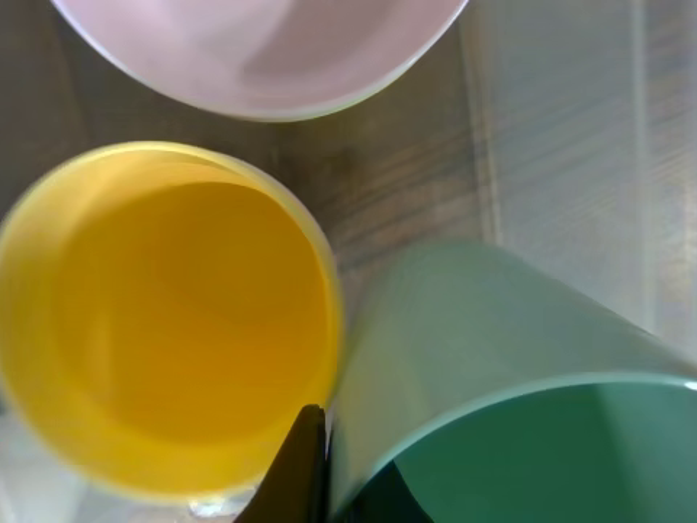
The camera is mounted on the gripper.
<question>Could you estimate how far pixel (420, 106) is from the camera? Report lengths in m. Answer in a sentence.</question>
<answer>It's roughly 0.192 metres from the lens.</answer>
<question>So how far is pixel (211, 141) from pixel (269, 93)? Report lengths in m. Tell me briefly.</question>
<answer>Just about 0.046 metres.</answer>
<question>How far does the camera sit from pixel (269, 93)? Report lengths in m. Tell me briefly.</question>
<answer>About 0.155 metres.</answer>
<question>Can you tell how far pixel (22, 22) is from the camera? Report lengths in m. Tell me briefly.</question>
<answer>Estimated at 0.177 metres.</answer>
<question>From where this photo was taken, how far away is pixel (211, 141)? Report lengths in m. Tell me briefly.</question>
<answer>Roughly 0.190 metres from the viewpoint.</answer>
